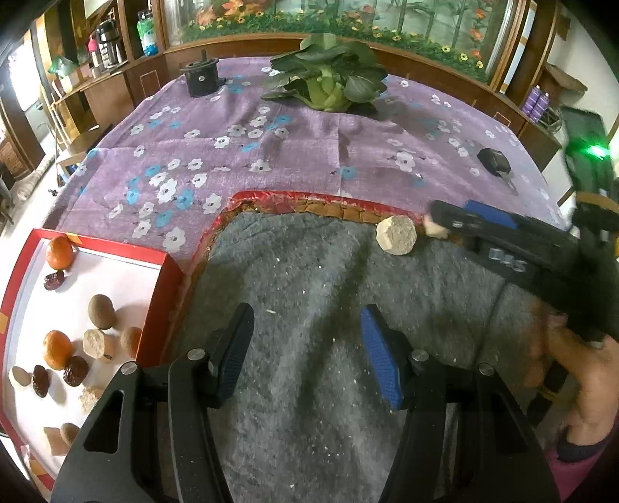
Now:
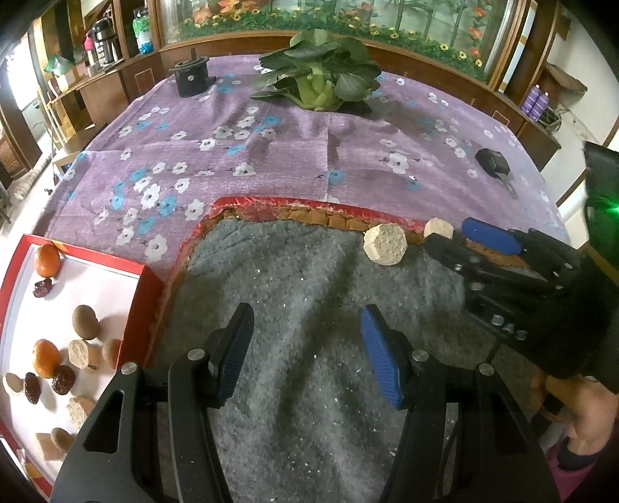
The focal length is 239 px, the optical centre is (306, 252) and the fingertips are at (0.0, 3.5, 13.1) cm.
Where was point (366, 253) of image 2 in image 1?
[379, 243]
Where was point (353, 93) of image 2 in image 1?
[361, 95]
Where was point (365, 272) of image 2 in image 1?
[378, 261]
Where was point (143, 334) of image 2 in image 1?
[163, 321]
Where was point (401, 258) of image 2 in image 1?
[411, 248]
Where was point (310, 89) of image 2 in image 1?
[320, 91]
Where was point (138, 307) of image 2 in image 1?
[160, 294]
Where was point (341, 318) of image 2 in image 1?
[357, 303]
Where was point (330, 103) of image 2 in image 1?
[339, 104]
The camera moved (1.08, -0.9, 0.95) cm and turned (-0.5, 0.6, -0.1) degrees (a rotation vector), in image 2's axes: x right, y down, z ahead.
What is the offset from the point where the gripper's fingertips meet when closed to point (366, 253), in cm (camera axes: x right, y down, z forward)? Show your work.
In image 1: (379, 243)
Lens distortion: small
Without the rotation = (379, 243) rotated by (0.5, -0.6, 0.1) degrees = (376, 241)
Disparity in y = 241 - 253 = -12 px
Pixels from centre = 241 - 252 = -11 px
Depth = (focal length * move down - pixels from centre * move ahead) / disparity = (239 * (-0.9) - (-11) * 0.95) / (-12) = (-215.1 - (-10.45)) / (-12) = -204.65 / (-12) = 17.1 cm
Right of the camera = (x - centre x) * depth / focal length = (366 - 306) * 17.1 / 239 = 4.3 cm
Down from the camera = (y - centre y) * depth / focal length = (253 - 252) * 17.1 / 239 = 0.1 cm
Offset = (right, down, depth) - fingertips = (4.3, 0.1, 17.1) - (0.0, 3.5, 13.1) = (4.3, -3.4, 4.0) cm
Between the fingers? no
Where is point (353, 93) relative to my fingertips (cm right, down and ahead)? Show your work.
In image 1: (361, 95)
Lens distortion: too large to triangulate
Depth ≈ 22.6 cm
Right of the camera ≈ 5.3 cm
Down from the camera ≈ -18.3 cm
Offset = (right, down, depth) - fingertips = (5.3, -18.3, 22.6) - (0.0, 3.5, 13.1) = (5.3, -21.8, 9.5) cm
Between the fingers? no
